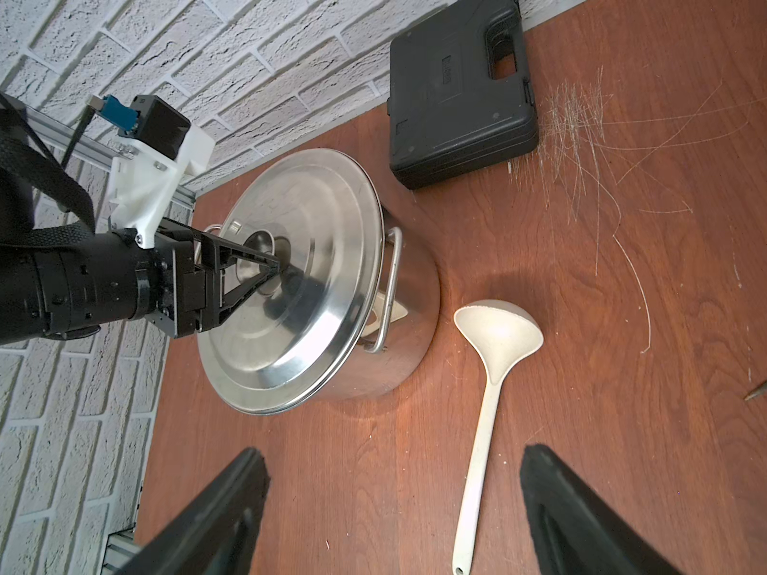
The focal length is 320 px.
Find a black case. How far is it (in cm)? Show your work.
Location: (464, 122)
Edge pixels: (387, 102), (529, 79)
Size in pixels = √((529 - 387)² + (102 - 79)²) = 144 px
Actual size ≈ 19.1 cm
Distance from the camera = focal length · actual size / size in pixels = 320 · 19.1 / 144 = 42.4 cm
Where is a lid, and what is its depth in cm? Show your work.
Location: (307, 208)
Edge pixels: (265, 413), (322, 149)
Size in pixels = √((322 - 265)² + (413 - 149)²) = 270 px
Actual size ≈ 25.3 cm
Distance from the camera = focal length · actual size / size in pixels = 320 · 25.3 / 270 = 30.0 cm
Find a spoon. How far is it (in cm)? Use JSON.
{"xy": [499, 328], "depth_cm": 33.3}
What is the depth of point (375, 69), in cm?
54.8
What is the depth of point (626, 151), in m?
0.353
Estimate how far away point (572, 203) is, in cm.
36.7
